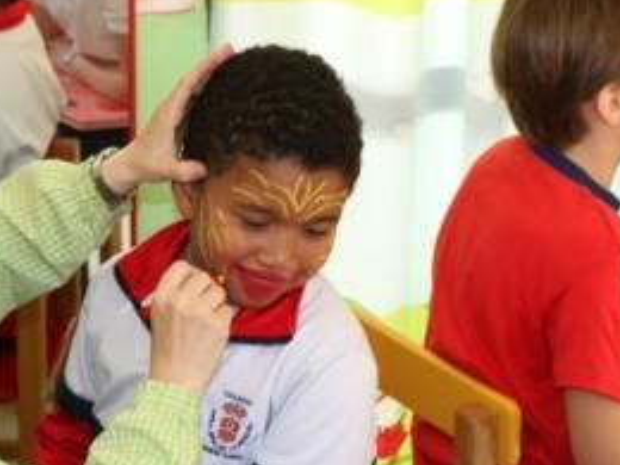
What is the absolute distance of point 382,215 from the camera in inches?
95.8

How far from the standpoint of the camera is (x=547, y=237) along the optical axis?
1.77 metres

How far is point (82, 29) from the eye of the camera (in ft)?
6.84

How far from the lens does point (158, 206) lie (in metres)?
2.25

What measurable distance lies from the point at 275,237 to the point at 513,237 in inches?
11.0

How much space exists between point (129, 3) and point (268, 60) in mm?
495

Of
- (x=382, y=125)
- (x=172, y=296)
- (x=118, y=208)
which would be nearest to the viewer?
(x=172, y=296)

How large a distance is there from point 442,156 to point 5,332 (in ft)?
2.31

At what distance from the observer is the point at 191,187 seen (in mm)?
1686

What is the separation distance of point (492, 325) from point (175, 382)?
45cm

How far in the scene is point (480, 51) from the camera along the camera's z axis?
2434 millimetres

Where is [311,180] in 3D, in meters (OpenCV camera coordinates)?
(0.00, -0.05, 1.63)

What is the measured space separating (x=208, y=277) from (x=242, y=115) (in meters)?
0.19

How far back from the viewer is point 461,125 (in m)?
2.48

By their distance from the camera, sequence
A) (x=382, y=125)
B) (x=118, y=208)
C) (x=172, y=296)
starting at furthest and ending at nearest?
(x=382, y=125)
(x=118, y=208)
(x=172, y=296)

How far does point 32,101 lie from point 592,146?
64 cm

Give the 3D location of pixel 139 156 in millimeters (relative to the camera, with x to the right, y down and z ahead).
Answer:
(-163, -73, 1707)

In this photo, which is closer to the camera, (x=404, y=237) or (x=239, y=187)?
(x=239, y=187)

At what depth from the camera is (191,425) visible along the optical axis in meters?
1.46

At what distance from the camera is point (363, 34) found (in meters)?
2.32

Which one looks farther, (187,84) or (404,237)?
(404,237)

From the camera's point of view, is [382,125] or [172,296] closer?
[172,296]

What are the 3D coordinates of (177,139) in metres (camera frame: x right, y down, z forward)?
(-0.13, -0.09, 1.71)
